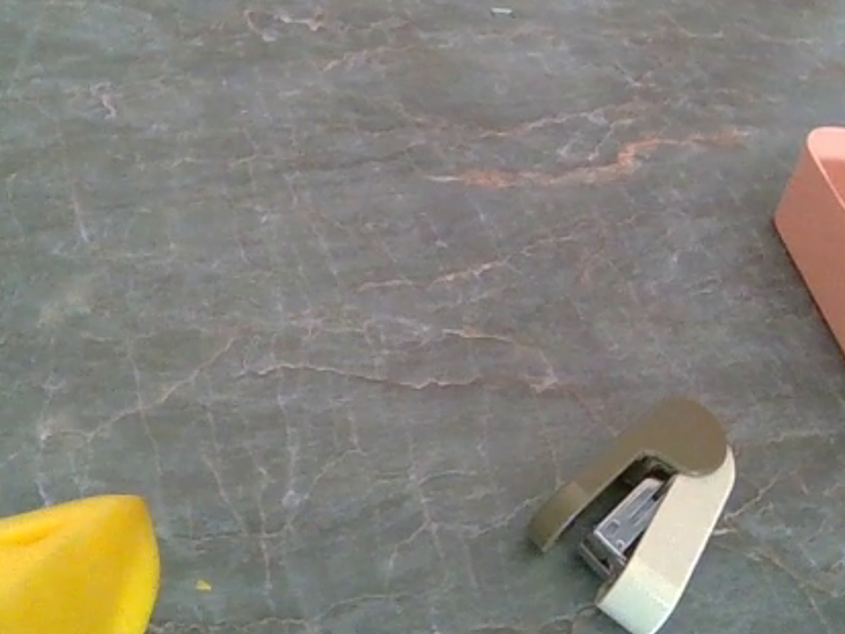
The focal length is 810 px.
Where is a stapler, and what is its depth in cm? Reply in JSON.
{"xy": [674, 467], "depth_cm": 23.1}
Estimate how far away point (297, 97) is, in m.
0.348
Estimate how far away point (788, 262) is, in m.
0.351
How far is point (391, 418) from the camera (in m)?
0.250
